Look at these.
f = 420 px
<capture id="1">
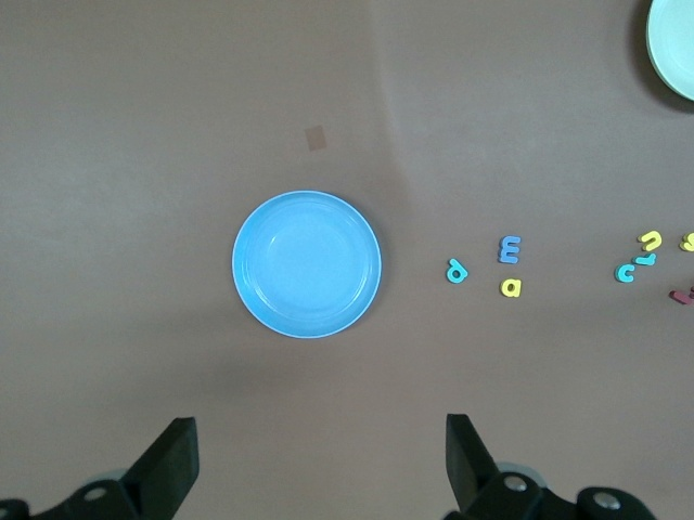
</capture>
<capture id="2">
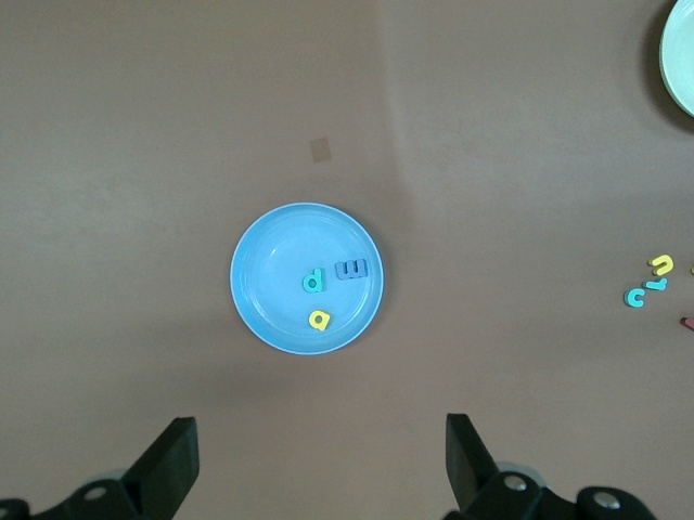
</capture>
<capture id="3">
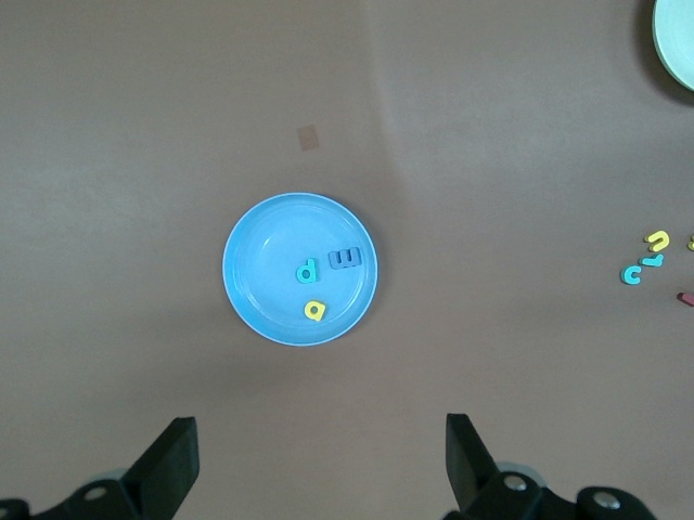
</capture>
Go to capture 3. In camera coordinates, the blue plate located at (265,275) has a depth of 55.5 centimeters.
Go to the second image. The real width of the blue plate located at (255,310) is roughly 19.8 centimeters.
